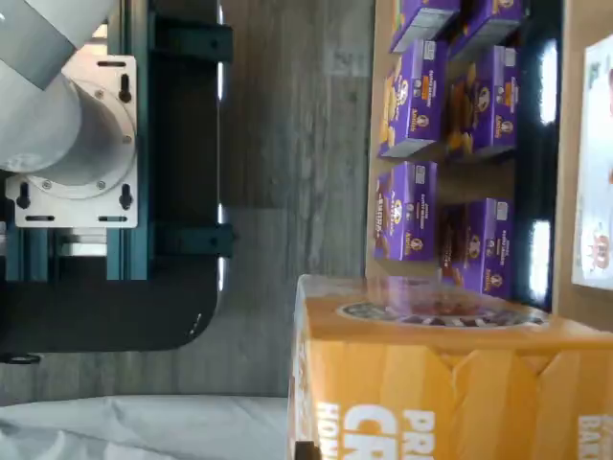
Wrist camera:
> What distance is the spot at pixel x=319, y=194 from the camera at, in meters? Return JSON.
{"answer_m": 1.067}
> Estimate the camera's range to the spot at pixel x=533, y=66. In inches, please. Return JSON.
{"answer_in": 15.5}
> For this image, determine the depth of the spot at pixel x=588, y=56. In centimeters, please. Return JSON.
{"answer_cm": 34.6}
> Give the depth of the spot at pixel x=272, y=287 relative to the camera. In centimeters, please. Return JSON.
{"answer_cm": 106.0}
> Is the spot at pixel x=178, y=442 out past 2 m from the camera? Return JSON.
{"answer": false}
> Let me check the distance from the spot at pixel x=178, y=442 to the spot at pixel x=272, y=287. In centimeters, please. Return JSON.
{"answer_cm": 31.2}
